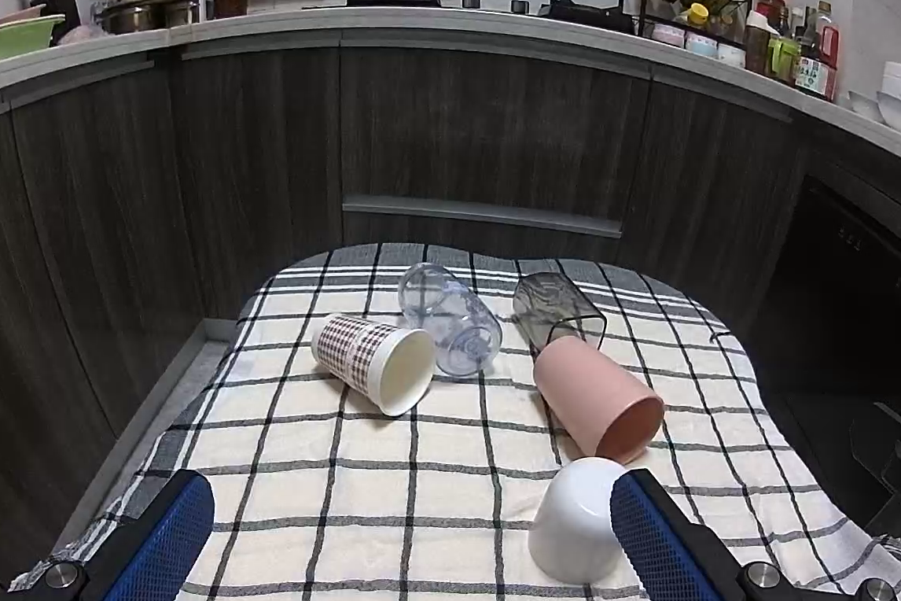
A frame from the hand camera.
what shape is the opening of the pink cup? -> The pink cup's opening is round.
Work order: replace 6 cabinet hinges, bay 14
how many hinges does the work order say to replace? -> The work order says to replace 6 cabinet hinges.
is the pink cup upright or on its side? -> The pink cup is lying on its side.
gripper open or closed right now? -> It's open.
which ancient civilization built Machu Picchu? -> Machu Picchu was built by the Inca.
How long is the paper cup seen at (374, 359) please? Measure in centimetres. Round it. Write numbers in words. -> eleven centimetres
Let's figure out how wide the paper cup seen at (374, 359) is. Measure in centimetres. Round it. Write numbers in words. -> six centimetres
